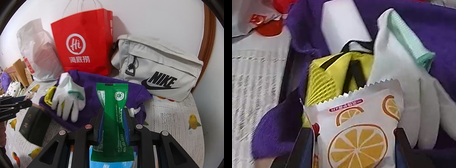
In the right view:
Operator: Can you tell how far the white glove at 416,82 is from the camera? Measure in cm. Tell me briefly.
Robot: Close to 21.2 cm.
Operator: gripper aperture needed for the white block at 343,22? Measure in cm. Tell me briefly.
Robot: About 4.2 cm across.
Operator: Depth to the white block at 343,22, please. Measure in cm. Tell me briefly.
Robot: Roughly 23.4 cm.
